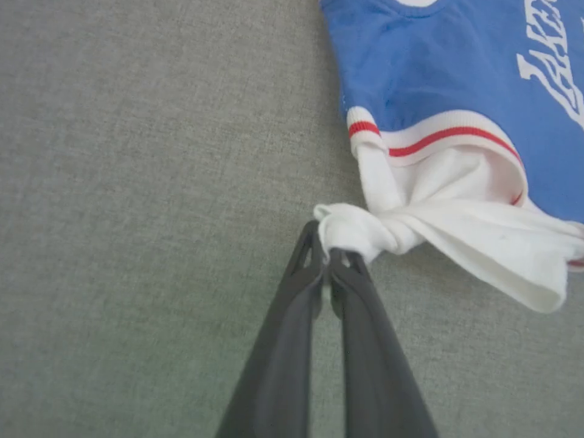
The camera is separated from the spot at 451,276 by 13 cm.
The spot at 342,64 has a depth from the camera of 13 cm.
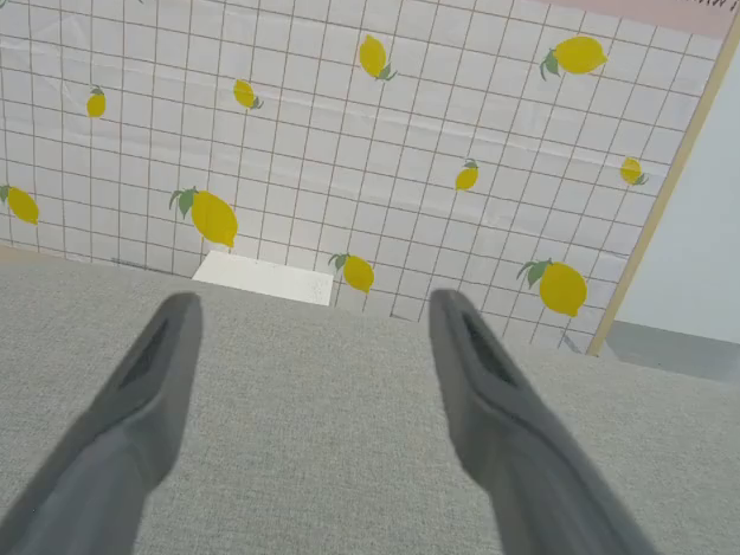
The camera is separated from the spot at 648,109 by 88 cm.
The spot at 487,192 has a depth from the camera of 93 cm.
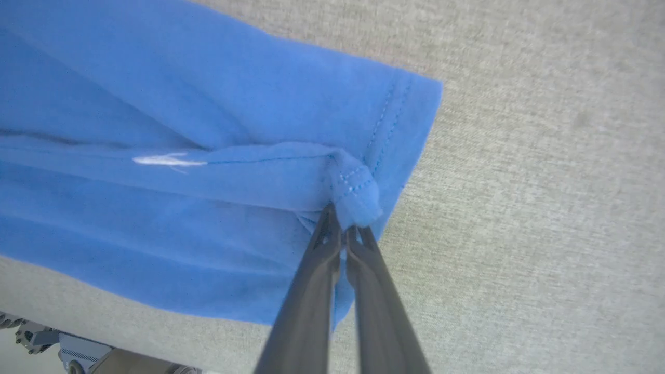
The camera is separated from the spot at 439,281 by 12 cm.
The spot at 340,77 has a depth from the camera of 9 cm.
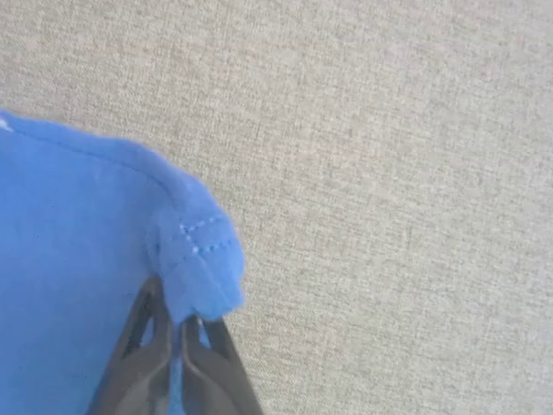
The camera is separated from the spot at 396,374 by 19 cm.
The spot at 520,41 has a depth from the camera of 23 cm.
